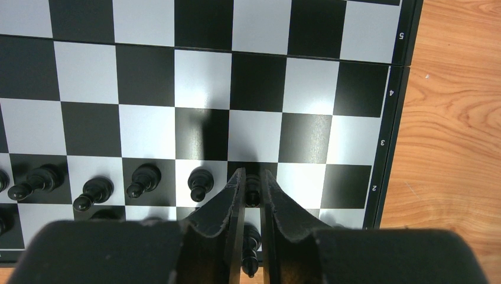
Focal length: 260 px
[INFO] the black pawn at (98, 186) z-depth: 0.15 m.
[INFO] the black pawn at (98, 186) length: 0.02 m.
